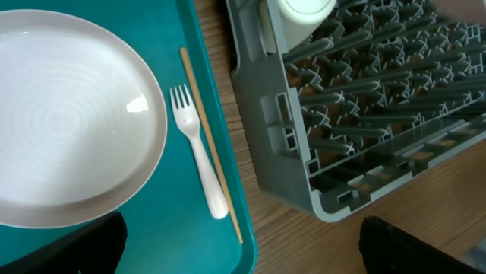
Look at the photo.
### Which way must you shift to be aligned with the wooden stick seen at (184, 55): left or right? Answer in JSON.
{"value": "left"}

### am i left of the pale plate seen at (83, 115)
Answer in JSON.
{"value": false}

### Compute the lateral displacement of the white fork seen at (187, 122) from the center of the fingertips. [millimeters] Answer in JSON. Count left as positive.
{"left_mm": 60}

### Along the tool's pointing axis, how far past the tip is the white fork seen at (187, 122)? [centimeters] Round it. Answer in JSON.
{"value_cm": 18}

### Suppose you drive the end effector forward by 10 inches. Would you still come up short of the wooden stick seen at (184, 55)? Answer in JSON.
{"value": false}

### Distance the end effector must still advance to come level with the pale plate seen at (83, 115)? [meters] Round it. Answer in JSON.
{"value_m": 0.15}

